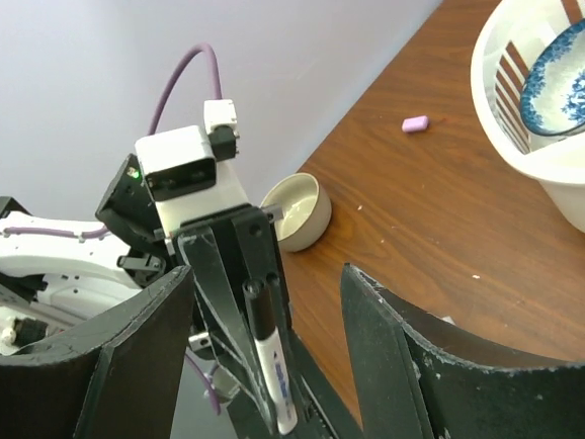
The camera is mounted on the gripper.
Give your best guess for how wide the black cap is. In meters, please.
0.01 meters.
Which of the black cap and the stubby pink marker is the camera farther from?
The stubby pink marker.
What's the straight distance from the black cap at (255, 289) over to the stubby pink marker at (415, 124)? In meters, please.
0.56 meters.
